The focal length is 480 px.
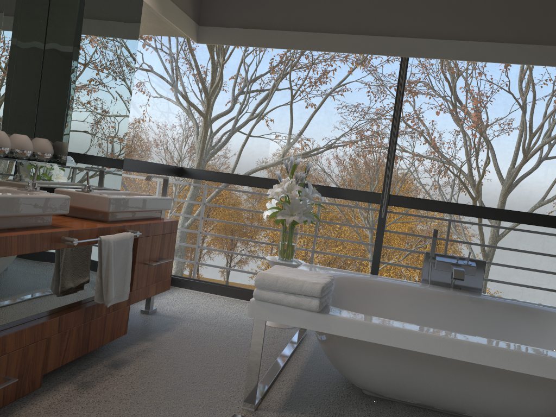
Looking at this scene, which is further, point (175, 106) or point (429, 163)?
point (175, 106)

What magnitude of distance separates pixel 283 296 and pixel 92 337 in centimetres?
108

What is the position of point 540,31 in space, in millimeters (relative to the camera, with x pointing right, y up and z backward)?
(1968, 1289, -3610)

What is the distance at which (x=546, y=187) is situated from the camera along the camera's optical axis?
17.1 feet

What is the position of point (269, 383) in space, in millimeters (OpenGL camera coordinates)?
(-43, -924, -2479)

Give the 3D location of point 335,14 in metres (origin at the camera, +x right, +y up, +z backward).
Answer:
(0.48, 1.56, -3.97)

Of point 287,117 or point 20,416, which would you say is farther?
point 287,117

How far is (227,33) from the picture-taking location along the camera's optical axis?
4182mm

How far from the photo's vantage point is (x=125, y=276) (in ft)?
8.30

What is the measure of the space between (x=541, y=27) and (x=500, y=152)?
1.95m

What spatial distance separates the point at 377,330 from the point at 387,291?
1.13 meters

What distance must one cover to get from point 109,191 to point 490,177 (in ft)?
13.5

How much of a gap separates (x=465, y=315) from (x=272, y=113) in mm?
4013

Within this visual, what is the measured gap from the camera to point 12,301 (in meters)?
1.97

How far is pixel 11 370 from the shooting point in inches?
76.9

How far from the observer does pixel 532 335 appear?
114 inches

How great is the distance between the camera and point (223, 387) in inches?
94.3

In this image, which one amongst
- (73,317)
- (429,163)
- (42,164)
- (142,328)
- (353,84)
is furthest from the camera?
(353,84)

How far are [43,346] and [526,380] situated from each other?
2.14 meters

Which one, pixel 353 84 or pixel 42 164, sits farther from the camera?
pixel 353 84

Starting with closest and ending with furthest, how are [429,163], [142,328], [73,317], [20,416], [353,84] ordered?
[20,416], [73,317], [142,328], [429,163], [353,84]

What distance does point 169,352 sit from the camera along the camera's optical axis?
2764 millimetres

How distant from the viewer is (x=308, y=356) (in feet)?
9.87
